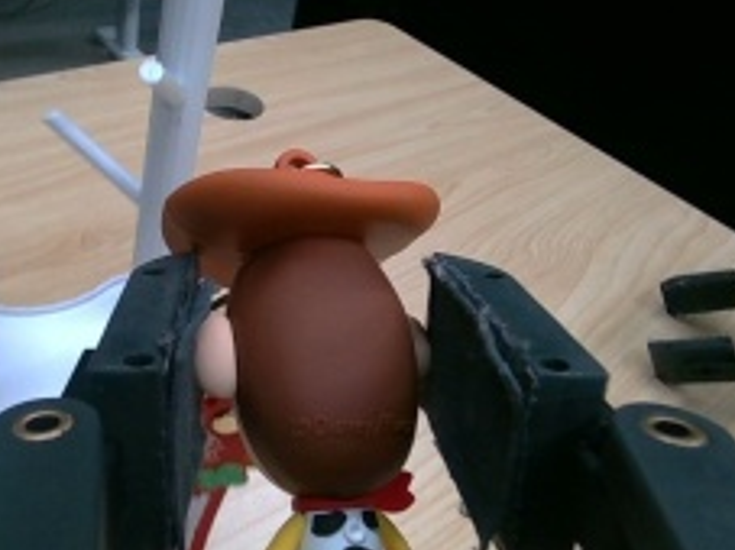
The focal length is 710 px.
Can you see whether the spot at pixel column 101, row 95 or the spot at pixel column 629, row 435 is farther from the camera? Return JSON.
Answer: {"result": "spot at pixel column 101, row 95"}
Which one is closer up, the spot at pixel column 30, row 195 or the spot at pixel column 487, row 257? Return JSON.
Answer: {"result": "spot at pixel column 30, row 195"}
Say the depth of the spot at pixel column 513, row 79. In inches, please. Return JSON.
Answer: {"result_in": 48.2}
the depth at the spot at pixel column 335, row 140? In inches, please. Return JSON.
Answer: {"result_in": 20.3}
